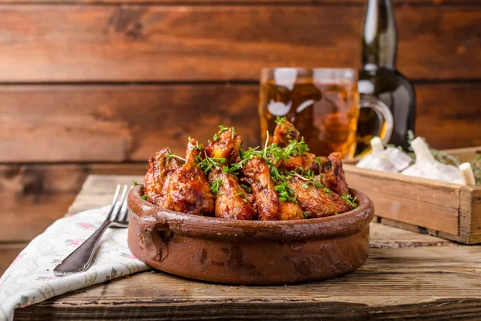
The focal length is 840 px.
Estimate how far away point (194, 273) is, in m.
0.668
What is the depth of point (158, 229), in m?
0.668
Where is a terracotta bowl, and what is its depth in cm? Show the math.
Pixel: (250, 244)
Endpoints: (130, 241), (368, 249)
Apparent size = sqrt((368 - 130)^2 + (249 - 241)^2) = 238 px
True size: about 18.8 cm
Depth = focal length * true size / apparent size = 840 * 18.8 / 238 = 66.4 cm
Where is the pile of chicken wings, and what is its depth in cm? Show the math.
Pixel: (248, 178)
Endpoints: (146, 176), (345, 181)
Apparent size = sqrt((345 - 146)^2 + (181 - 176)^2) = 199 px
True size: about 16.9 cm
Depth = focal length * true size / apparent size = 840 * 16.9 / 199 = 71.3 cm
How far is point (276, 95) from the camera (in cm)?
104.0
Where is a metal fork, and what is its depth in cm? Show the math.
Pixel: (92, 241)
Endpoints: (61, 275), (131, 187)
Apparent size = sqrt((131 - 61)^2 + (275 - 187)^2) = 112 px
True size: about 9.4 cm
Depth = focal length * true size / apparent size = 840 * 9.4 / 112 = 70.5 cm
